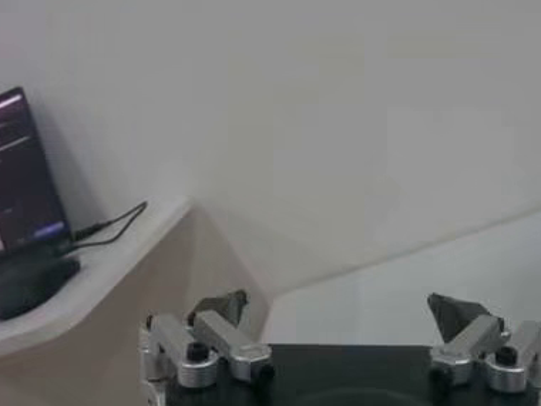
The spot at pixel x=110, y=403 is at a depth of 0.93 meters.
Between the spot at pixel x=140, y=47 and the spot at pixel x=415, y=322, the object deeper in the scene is the spot at pixel x=140, y=47.
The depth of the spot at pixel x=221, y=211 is 0.76 meters.
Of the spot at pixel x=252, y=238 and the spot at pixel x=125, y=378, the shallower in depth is the spot at pixel x=252, y=238.
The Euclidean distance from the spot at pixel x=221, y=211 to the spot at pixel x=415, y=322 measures 0.35 meters.
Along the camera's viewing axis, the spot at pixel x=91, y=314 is 0.87 meters out.
